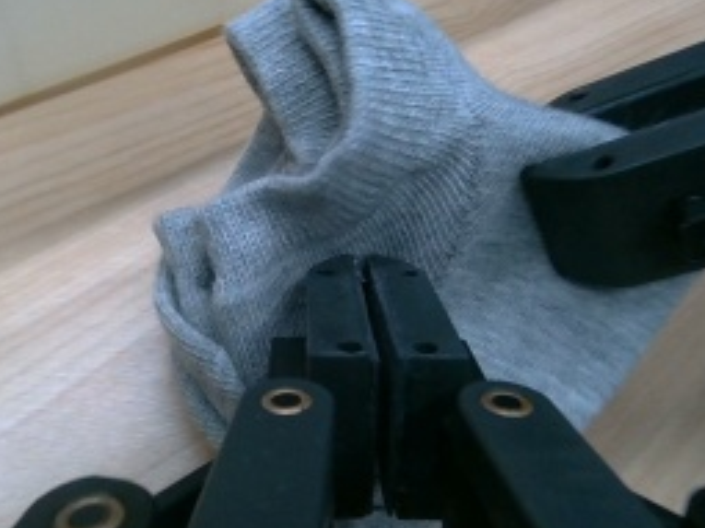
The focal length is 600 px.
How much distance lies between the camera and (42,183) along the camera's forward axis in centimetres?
13.2

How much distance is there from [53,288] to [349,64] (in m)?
0.076

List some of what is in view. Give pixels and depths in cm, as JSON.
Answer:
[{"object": "small grey ribbed sock", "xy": [382, 178], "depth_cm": 8.8}]

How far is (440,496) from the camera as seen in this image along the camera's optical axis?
73 mm

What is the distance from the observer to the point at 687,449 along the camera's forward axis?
0.124 m

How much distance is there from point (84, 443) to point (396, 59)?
0.269ft

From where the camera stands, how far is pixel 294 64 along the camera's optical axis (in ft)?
0.297

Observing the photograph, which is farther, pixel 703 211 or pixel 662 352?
pixel 662 352

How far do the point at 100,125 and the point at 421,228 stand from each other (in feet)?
0.308

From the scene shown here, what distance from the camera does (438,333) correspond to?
7.3 centimetres

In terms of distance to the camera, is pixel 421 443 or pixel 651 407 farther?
pixel 651 407

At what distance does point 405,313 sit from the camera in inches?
3.04

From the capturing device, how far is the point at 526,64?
7.60 inches

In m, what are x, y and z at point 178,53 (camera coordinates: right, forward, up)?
(-0.049, 0.166, 0.059)

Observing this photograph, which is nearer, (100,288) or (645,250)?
(645,250)

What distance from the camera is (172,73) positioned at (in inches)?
6.33

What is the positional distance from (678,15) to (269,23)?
19.8 centimetres

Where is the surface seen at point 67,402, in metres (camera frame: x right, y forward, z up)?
(-0.052, 0.105, -0.025)
